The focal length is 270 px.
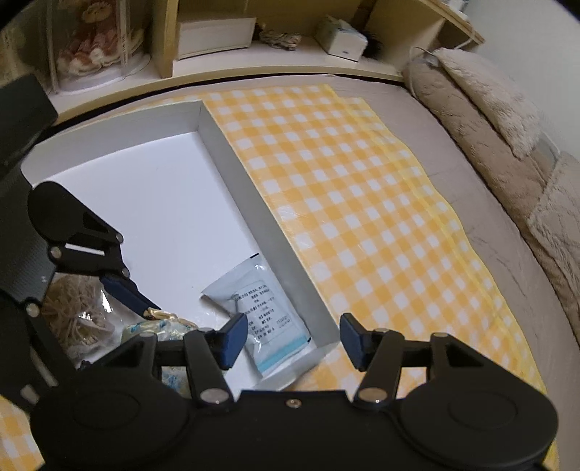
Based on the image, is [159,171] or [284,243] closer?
[284,243]

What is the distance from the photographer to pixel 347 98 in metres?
0.48

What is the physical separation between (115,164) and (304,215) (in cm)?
24.2

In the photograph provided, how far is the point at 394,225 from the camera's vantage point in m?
0.36

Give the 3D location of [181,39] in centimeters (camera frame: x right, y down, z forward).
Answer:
(-20.3, -37.5, 33.2)

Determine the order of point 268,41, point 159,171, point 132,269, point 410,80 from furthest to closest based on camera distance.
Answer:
point 410,80
point 268,41
point 159,171
point 132,269

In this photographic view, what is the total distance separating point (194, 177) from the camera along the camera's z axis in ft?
0.94

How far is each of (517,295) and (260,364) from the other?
1.613 feet

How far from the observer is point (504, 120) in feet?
1.60

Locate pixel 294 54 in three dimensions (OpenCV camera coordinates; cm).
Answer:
(-0.5, -44.2, 48.5)

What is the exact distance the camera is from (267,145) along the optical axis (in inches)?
13.72

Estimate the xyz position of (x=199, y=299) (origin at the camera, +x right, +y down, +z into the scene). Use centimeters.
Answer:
(-8.8, 4.3, 23.1)

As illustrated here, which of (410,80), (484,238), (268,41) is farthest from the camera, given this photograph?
(410,80)

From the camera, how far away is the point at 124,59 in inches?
11.18

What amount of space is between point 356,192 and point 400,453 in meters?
0.35

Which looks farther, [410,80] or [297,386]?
[410,80]

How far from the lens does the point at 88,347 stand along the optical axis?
0.15 metres

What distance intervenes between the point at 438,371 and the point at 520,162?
0.75 meters

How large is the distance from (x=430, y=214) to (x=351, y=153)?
0.526 feet

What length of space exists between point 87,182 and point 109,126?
69 mm

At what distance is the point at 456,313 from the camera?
0.32 meters

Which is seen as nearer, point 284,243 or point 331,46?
point 284,243

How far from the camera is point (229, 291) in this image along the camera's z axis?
0.22 meters
